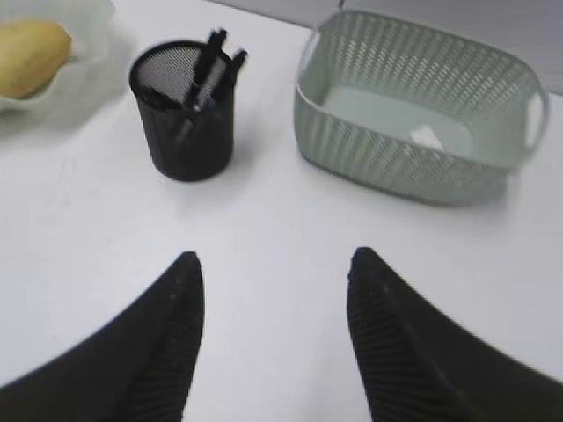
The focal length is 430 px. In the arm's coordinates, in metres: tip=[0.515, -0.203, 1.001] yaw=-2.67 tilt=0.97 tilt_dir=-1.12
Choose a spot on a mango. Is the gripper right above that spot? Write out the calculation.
Mango: at (31, 54)
Spot straight below the gripper: (264, 390)
Error right in the image ≈ -0.208 m
Error up in the image ≈ 0.270 m
Image right, in the arm's axes = (cos(yaw), sin(yaw)) = (cos(-2.67), sin(-2.67)) = (-0.891, -0.454)
Image up, in the arm's axes = (-sin(yaw), cos(yaw)) = (0.454, -0.891)
Move = error right * image right + error up * image up = -0.208 * (-0.891, -0.454) + 0.270 * (0.454, -0.891) = (0.308, -0.146) m
Target = tip + move = (0.515, -0.203) + (0.308, -0.146) = (0.823, -0.349) m
Distance to move = sqrt(0.308^2 + (-0.146)^2) = 0.341 m
Lined up (within 0.02 m)? 0.341 >= 0.02, so no
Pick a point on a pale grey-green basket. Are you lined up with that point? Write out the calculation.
Pale grey-green basket: at (413, 168)
Spot straight below the gripper: (264, 390)
Error right in the image ≈ 0.116 m
Error up in the image ≈ 0.152 m
Image right, in the arm's axes = (cos(yaw), sin(yaw)) = (cos(-2.67), sin(-2.67)) = (-0.891, -0.454)
Image up, in the arm's axes = (-sin(yaw), cos(yaw)) = (0.454, -0.891)
Move = error right * image right + error up * image up = 0.116 * (-0.891, -0.454) + 0.152 * (0.454, -0.891) = (-0.034, -0.188) m
Target = tip + move = (0.515, -0.203) + (-0.034, -0.188) = (0.481, -0.391) m
Distance to move = sqrt((-0.034)^2 + (-0.188)^2) = 0.191 m
Lined up (within 0.02 m)? 0.191 >= 0.02, so no
